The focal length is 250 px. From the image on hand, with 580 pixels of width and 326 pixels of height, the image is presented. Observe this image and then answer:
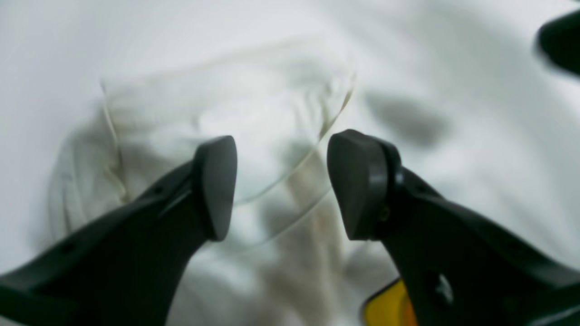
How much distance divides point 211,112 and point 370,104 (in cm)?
11.6

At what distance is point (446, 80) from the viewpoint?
0.19 metres

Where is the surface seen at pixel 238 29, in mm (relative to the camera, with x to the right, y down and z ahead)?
(-46, -110, 198)

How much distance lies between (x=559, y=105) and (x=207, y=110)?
0.27 m

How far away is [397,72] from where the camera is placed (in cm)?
18.6

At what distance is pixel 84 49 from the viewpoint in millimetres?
194

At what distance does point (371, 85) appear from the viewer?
7.23 inches

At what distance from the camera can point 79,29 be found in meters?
0.20

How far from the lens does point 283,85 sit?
18.3 centimetres

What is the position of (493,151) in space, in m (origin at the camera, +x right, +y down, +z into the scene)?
(0.143, -0.010, 0.176)

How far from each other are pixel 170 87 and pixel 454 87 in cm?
21.3

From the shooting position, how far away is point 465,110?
0.593ft

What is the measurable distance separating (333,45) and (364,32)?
0.098 ft

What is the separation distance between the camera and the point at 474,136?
0.582 feet

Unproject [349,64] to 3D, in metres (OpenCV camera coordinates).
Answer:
(0.041, -0.077, 0.187)

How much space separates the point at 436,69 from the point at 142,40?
23.3cm

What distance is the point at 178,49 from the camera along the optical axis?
0.633ft

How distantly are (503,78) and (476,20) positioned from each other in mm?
55
